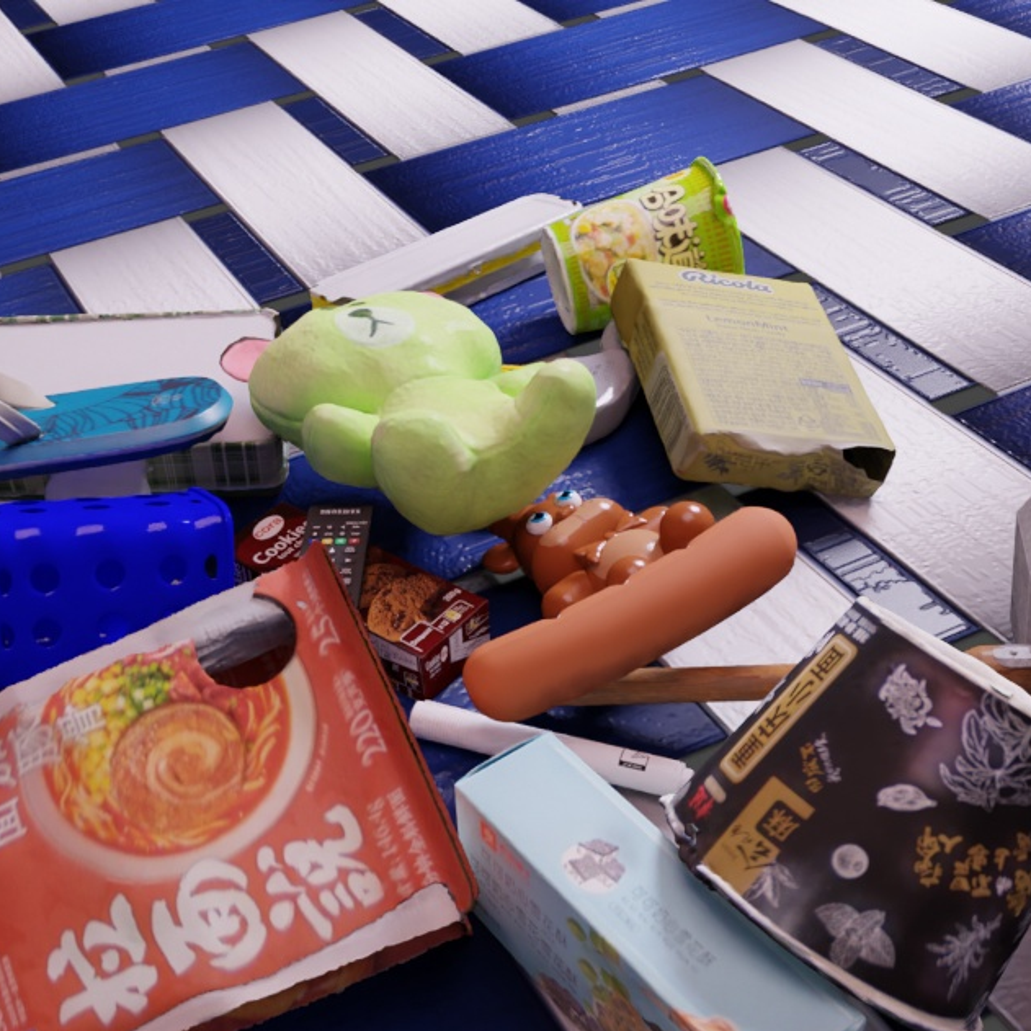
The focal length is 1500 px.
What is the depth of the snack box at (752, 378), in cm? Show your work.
Opposite edges: (624, 264), (876, 491)
Actual size parallel to the image plane ≈ 19.3 cm
Apparent size = √((876 − 624)² + (491 − 264)²) = 339 px
Distance = focal length × actual size ÷ apparent size = 1500 × 19.3 ÷ 339 = 85.4 cm
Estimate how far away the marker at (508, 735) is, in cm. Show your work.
Opposite edges: (409, 715), (685, 783)
Actual size parallel to the image plane ≈ 12.9 cm
Apparent size = √((685 − 409)² + (783 − 715)²) = 284 px
Distance = focal length × actual size ÷ apparent size = 1500 × 12.9 ÷ 284 = 68.1 cm
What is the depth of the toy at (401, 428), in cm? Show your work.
Opposite edges: (277, 335), (560, 476)
Actual size parallel to the image plane ≈ 16.7 cm
Apparent size = √((560 − 277)² + (476 − 335)²) = 316 px
Distance = focal length × actual size ÷ apparent size = 1500 × 16.7 ÷ 316 = 79.3 cm
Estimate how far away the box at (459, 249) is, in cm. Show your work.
Opposite edges: (320, 304), (571, 201)
Actual size parallel to the image plane ≈ 18.5 cm
Apparent size = √((571 − 320)² + (304 − 201)²) = 271 px
Distance = focal length × actual size ÷ apparent size = 1500 × 18.5 ÷ 271 = 102.4 cm
